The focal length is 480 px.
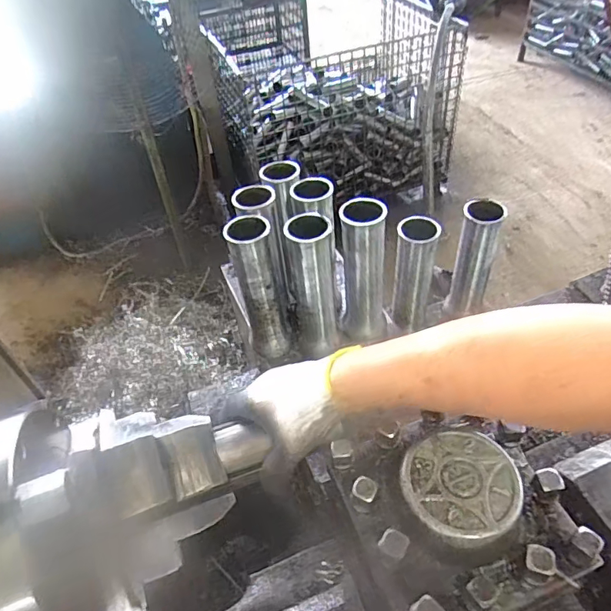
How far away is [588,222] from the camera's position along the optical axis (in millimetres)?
2141

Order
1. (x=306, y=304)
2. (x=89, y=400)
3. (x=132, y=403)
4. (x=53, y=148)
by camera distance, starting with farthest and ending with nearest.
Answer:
(x=53, y=148) → (x=89, y=400) → (x=132, y=403) → (x=306, y=304)

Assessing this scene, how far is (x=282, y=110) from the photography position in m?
1.945

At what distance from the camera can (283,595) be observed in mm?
522

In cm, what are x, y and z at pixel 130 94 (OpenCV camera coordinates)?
(-57.4, -69.3, 158.0)

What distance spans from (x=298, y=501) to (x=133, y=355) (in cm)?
69.3

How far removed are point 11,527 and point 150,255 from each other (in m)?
2.048

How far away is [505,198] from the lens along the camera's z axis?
242.1cm

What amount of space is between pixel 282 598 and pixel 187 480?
20.6cm

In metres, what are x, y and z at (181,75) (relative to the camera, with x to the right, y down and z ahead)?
(-0.502, -0.936, 1.956)

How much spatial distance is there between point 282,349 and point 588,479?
36.0cm

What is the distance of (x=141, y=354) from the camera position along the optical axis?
1.160m

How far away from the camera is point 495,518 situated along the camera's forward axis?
1.061 feet

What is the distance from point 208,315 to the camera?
1.578 m

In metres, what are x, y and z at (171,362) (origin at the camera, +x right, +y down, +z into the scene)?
(-0.320, 0.135, 1.154)

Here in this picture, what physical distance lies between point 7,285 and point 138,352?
1.388m

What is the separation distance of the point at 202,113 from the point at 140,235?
2.116 feet

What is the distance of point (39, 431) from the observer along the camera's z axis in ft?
1.426

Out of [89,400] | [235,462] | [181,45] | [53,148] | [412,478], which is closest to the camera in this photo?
[412,478]

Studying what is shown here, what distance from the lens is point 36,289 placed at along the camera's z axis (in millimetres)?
2136

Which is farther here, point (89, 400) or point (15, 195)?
point (15, 195)

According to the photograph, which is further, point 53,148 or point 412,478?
point 53,148

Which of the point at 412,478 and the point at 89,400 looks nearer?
the point at 412,478
